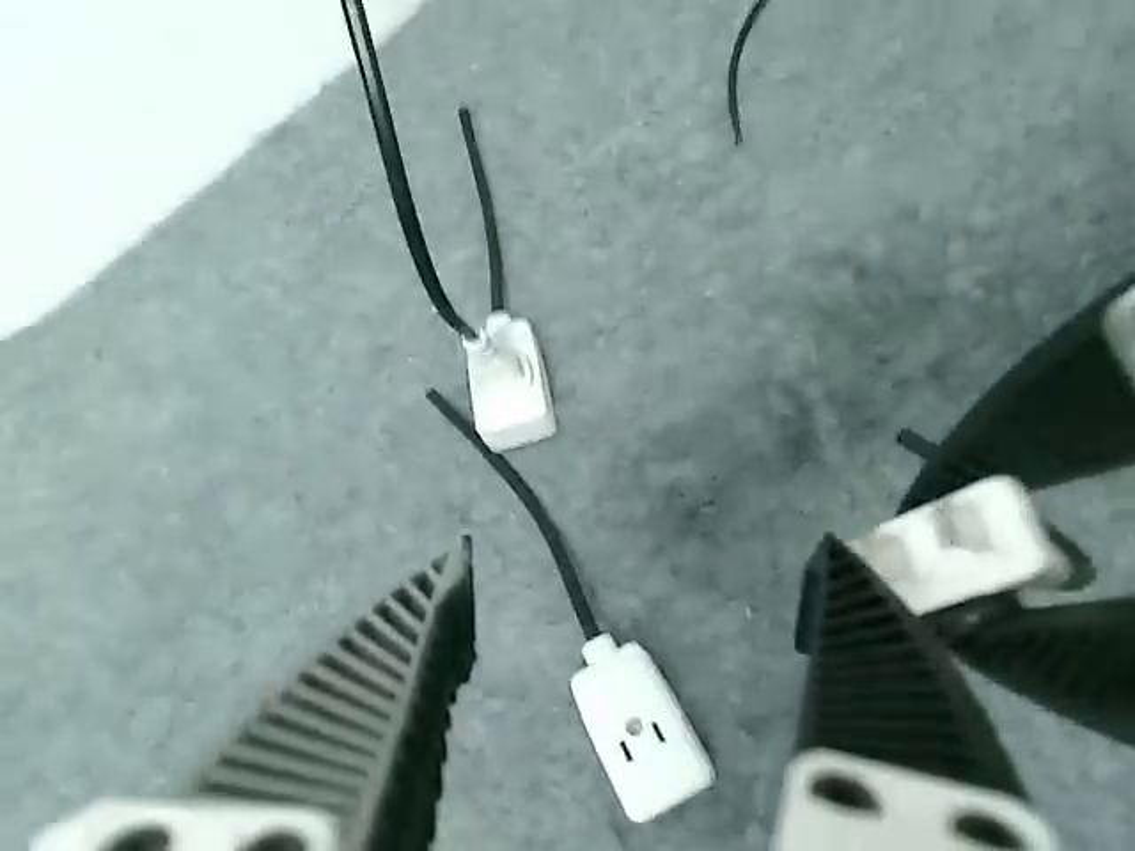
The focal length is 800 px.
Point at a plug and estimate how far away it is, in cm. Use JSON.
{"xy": [657, 763], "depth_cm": 24.7}
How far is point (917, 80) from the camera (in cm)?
34.6
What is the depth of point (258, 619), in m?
0.329
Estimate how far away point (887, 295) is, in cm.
31.0
